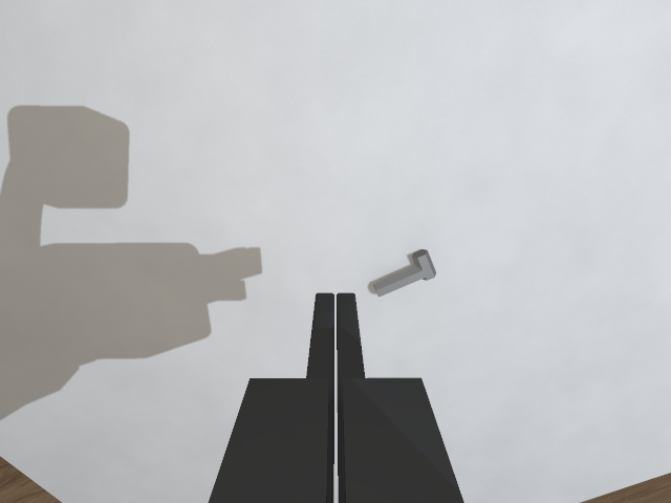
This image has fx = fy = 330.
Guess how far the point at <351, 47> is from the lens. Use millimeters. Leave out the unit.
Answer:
159
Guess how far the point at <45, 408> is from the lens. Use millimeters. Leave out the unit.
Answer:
235
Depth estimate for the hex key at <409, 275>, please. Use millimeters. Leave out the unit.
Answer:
195
